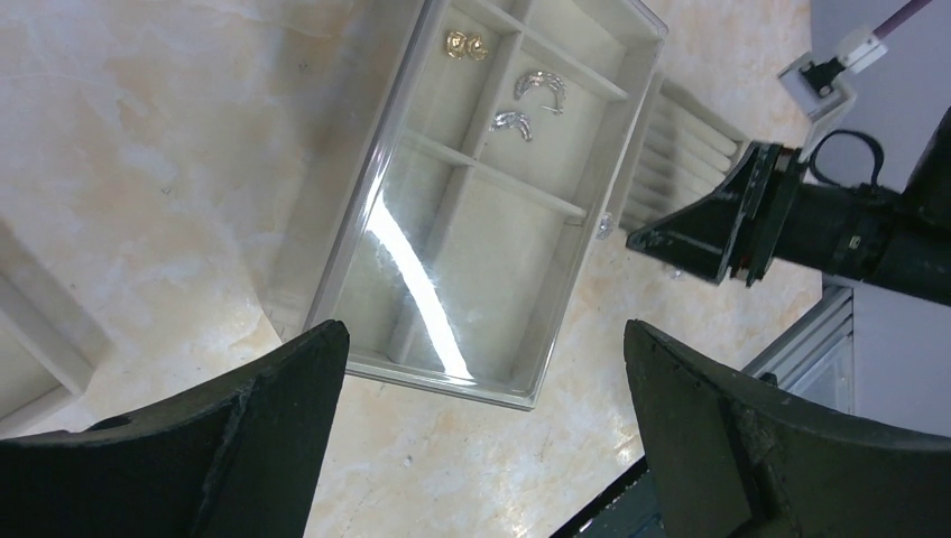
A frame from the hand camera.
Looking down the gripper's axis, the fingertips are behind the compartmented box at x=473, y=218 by 10.4 centimetres.
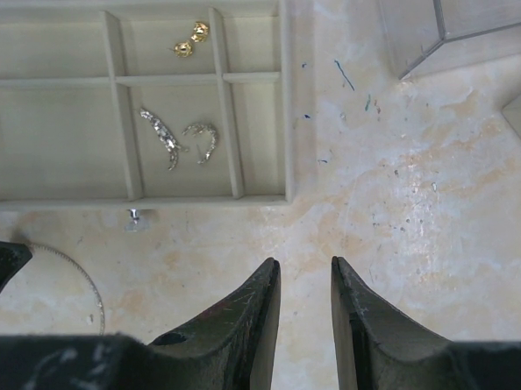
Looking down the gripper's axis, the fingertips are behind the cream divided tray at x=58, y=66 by 17.4 centimetres.
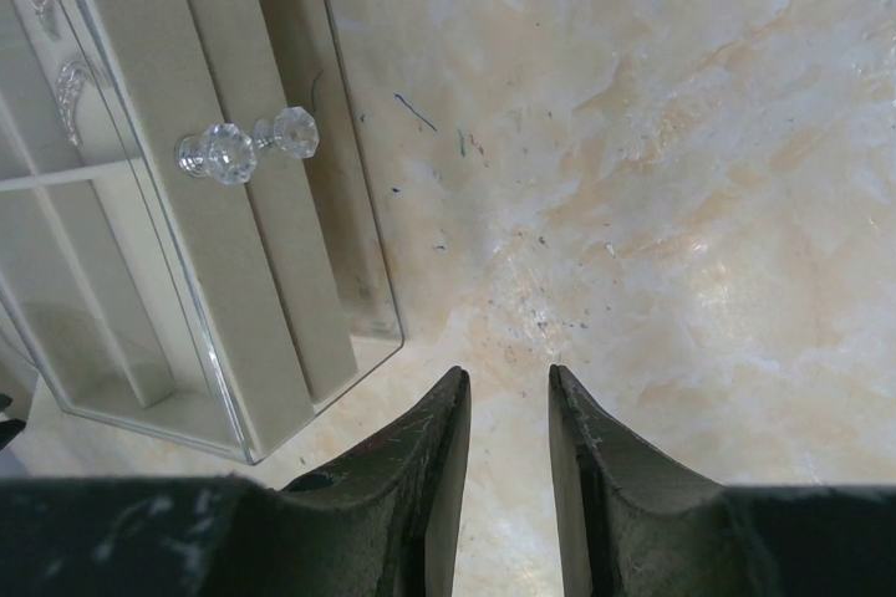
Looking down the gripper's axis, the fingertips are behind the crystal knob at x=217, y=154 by 6.0 centimetres.
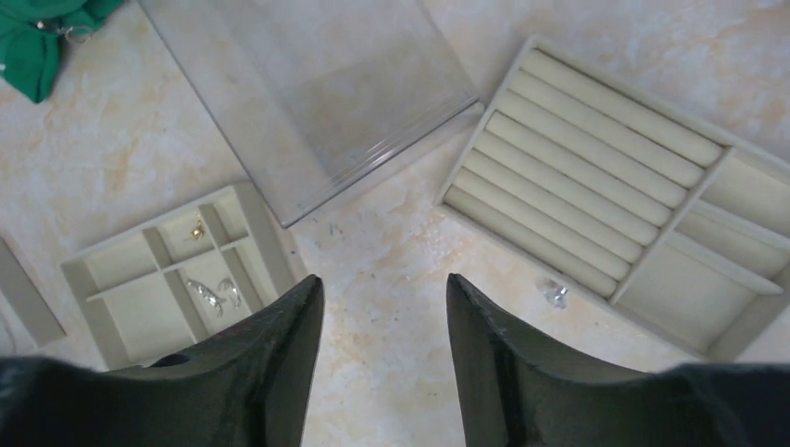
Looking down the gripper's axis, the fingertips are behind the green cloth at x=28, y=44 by 27.2 centimetres.
